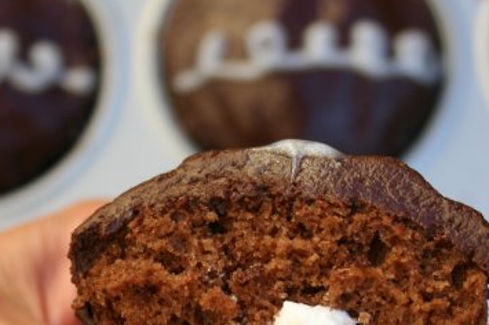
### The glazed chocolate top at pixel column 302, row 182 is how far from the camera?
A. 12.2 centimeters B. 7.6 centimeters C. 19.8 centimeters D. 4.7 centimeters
C

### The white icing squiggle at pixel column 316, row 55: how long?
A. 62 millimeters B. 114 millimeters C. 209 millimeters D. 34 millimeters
A

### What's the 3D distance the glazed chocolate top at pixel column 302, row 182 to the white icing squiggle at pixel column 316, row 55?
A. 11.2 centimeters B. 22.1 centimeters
A

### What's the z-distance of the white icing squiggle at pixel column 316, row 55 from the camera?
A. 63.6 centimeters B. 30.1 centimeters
B

